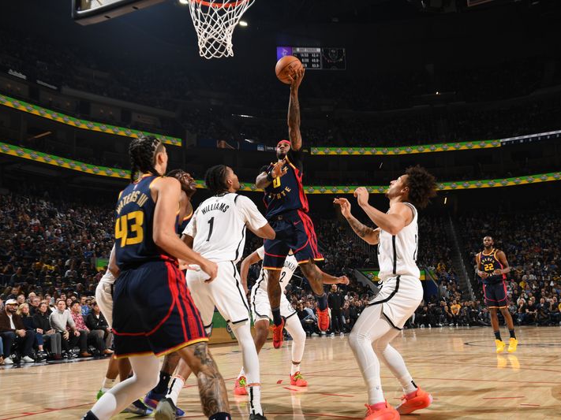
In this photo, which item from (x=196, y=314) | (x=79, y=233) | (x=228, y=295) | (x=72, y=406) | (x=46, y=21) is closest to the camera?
(x=196, y=314)

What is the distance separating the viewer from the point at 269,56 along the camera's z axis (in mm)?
37454

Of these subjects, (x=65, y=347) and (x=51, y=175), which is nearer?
(x=65, y=347)

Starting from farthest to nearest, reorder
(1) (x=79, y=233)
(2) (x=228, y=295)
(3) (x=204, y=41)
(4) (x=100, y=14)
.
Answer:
(1) (x=79, y=233)
(3) (x=204, y=41)
(4) (x=100, y=14)
(2) (x=228, y=295)

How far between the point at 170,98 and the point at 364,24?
1390 centimetres

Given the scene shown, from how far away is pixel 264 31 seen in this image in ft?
117

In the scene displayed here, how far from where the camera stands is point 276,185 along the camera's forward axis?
6599 millimetres

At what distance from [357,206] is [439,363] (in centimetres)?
2988

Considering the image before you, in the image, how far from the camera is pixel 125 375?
16.1 ft

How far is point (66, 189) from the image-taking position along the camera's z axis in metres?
32.8

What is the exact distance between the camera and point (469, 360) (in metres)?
9.11

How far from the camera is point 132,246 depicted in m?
3.31

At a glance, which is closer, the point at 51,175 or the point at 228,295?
the point at 228,295

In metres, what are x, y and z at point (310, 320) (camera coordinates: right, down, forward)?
(1.08, 3.97, 19.44)

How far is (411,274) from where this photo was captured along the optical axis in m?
4.59

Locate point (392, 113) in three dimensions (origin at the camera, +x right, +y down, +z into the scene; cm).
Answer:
(820, -710, 3947)

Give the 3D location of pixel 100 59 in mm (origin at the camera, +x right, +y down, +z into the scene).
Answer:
(-11835, -9918, 35780)

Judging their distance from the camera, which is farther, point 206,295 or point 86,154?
point 86,154

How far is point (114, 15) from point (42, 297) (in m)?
9.50

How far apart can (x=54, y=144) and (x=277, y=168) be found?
2820cm

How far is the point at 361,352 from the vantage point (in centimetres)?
433

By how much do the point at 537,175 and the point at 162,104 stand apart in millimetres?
24747

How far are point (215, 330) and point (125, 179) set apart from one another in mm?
19301
